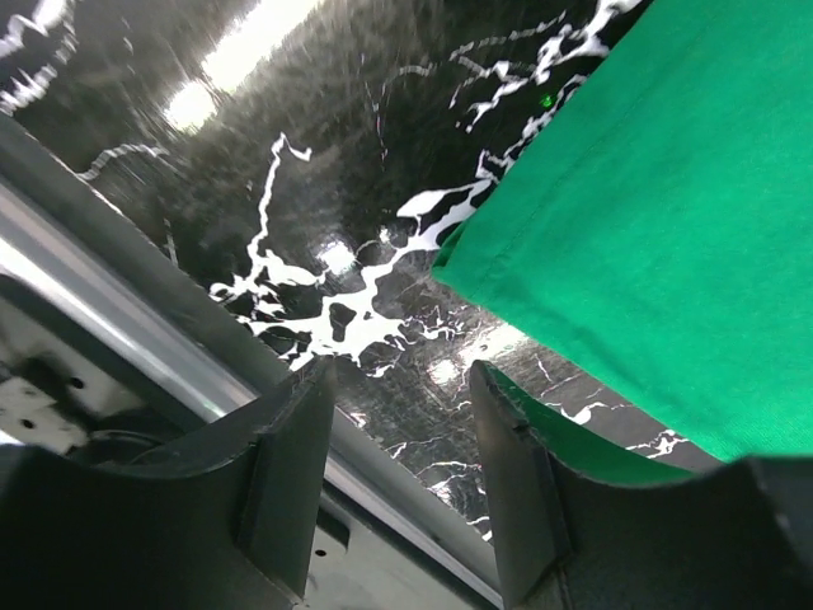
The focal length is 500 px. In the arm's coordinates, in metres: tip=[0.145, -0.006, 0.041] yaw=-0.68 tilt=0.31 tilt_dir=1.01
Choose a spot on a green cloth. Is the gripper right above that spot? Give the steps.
Green cloth: pixel (642, 242)
Where the gripper would land: (407, 308)
Error right in the picture ~ 0.075 m
Error up in the picture ~ 0.031 m
Picture right, in the arm's axes = (cos(yaw), sin(yaw)) = (cos(-0.68), sin(-0.68)) = (0.778, -0.629)
Picture up, in the arm's axes = (-sin(yaw), cos(yaw)) = (0.629, 0.778)
Move = error right * picture right + error up * picture up = 0.075 * (0.778, -0.629) + 0.031 * (0.629, 0.778) = (0.078, -0.023) m
New position = tip + move = (0.145, -0.006) + (0.078, -0.023) = (0.223, -0.029) m
Distance to move = sqrt(0.078**2 + (-0.023)**2) = 0.081 m
Lined up (within 0.02 m)? 0.081 >= 0.02, so no
